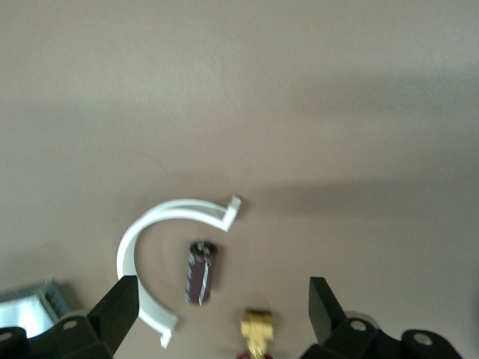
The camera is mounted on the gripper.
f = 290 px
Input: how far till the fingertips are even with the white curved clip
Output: I'd say 0.152 m.
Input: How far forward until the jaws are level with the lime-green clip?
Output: I can't answer that: there isn't a lime-green clip in the photo.
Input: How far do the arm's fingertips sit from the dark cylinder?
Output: 0.135 m from the fingertips.
